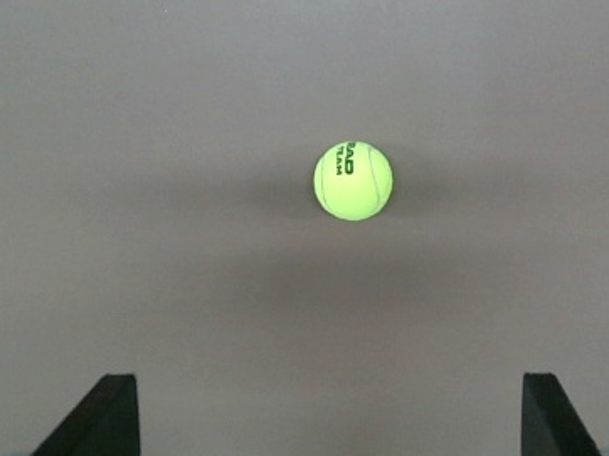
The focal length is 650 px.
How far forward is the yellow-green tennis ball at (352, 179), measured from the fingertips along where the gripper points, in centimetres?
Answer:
34.8
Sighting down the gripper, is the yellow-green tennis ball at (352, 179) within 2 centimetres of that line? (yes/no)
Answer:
Yes
